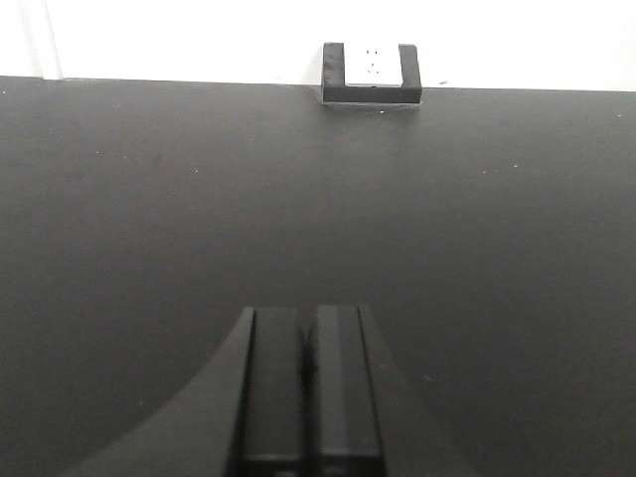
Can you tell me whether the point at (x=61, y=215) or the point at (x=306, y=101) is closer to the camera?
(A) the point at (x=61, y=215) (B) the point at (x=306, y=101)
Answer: (A)
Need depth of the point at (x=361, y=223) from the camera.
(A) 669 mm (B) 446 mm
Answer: (B)
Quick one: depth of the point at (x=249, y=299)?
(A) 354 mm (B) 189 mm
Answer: (A)
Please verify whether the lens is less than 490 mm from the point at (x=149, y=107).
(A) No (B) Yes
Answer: (A)
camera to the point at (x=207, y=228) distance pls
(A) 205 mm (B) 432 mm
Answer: (B)
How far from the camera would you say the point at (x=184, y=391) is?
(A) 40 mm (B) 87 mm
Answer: (B)
